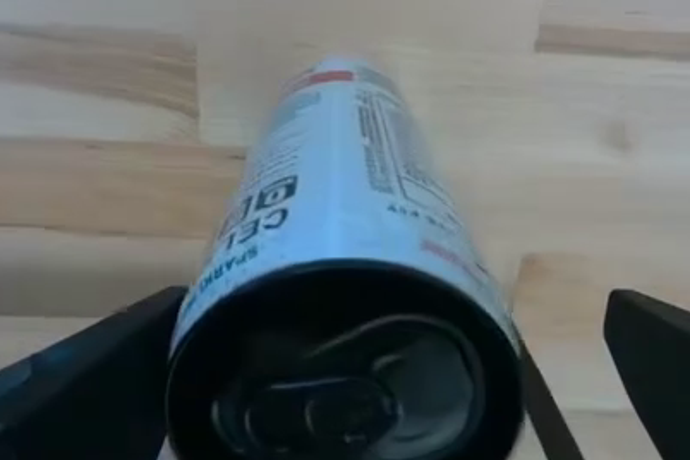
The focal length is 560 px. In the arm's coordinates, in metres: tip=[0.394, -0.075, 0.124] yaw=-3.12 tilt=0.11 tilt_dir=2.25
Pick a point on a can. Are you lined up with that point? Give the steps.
Can: at (347, 296)
Where the gripper would land: (402, 312)
Error right in the picture: about -0.013 m
Error up in the picture: about 0.021 m
Picture right, in the arm's axes = (cos(yaw), sin(yaw)) = (cos(-3.12), sin(-3.12)) = (-1.000, -0.022)
Picture up, in the arm's axes = (-sin(yaw), cos(yaw)) = (0.022, -1.000)
Move = error right * picture right + error up * picture up = -0.013 * (-1.000, -0.022) + 0.021 * (0.022, -1.000) = (0.013, -0.021) m
Target = tip + move = (0.394, -0.075) + (0.013, -0.021) = (0.407, -0.096) m
Distance to move = sqrt(0.013^2 + (-0.021)^2) = 0.025 m
Lined up (within 0.02 m)? 0.025 >= 0.02, so no
